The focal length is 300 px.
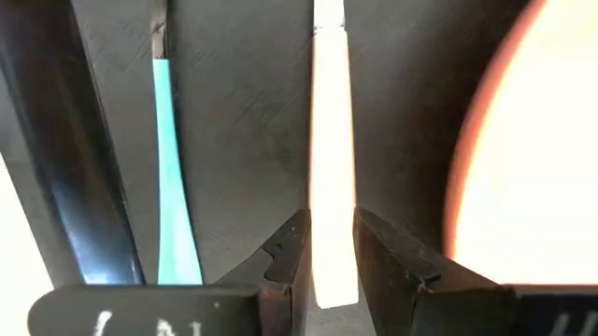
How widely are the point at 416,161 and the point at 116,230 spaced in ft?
0.426

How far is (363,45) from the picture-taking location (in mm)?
114

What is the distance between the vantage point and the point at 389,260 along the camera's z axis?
68 millimetres

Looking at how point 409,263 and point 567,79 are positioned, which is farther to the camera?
point 567,79

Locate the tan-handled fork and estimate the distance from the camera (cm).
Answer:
(332, 140), 11.3 cm

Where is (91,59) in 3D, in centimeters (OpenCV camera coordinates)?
(-7.3, -3.9, 10.3)

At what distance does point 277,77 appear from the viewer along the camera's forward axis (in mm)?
114

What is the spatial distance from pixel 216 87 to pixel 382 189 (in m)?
0.082

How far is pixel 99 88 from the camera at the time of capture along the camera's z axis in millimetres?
106

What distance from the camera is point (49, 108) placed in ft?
0.329

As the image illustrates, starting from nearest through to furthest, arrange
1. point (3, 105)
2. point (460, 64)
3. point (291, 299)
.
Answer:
point (291, 299) → point (3, 105) → point (460, 64)

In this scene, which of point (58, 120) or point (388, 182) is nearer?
point (58, 120)

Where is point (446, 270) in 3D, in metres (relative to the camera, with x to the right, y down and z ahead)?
(0.030, 0.020, 0.062)

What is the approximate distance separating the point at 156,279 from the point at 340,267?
0.270 ft

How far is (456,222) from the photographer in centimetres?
11.9

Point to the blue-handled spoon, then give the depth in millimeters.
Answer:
(167,168), 117 millimeters

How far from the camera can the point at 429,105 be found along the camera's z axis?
0.126 metres

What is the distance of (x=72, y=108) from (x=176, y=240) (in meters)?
0.062

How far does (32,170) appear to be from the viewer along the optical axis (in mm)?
106
